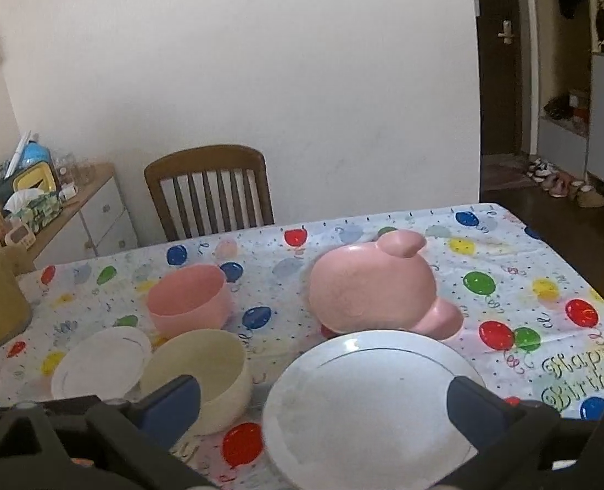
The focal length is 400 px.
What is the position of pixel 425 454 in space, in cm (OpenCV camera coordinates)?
(10.5, 17.9, 30.6)

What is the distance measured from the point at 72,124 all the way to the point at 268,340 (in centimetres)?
123.2

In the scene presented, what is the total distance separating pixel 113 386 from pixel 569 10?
335.9 centimetres

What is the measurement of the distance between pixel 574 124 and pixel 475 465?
9.819 feet

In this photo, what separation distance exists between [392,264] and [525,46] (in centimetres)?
290.2

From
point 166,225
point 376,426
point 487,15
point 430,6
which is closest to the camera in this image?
point 376,426

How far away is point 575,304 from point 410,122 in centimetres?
100.5

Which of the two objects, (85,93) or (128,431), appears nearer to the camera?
(128,431)

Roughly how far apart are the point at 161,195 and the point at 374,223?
3.005ft

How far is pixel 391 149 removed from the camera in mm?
1359

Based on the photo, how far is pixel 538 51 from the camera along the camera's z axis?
2422mm

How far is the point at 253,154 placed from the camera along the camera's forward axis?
118.9 centimetres

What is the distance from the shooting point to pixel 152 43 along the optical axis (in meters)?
1.155

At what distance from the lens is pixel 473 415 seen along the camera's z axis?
10.3cm

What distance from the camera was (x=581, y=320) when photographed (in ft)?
1.343

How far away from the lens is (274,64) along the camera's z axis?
1.217 meters

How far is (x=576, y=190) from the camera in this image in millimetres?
2203

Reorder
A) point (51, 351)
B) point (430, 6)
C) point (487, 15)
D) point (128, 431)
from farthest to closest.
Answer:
1. point (487, 15)
2. point (430, 6)
3. point (51, 351)
4. point (128, 431)

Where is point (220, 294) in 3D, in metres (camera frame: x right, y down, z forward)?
(-0.100, 0.060, 0.491)

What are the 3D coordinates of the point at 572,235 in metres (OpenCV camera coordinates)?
(1.485, -0.084, 1.905)

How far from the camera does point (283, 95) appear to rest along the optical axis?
4.146 feet

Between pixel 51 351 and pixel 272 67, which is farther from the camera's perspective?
pixel 272 67

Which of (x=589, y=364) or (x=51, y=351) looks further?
(x=51, y=351)
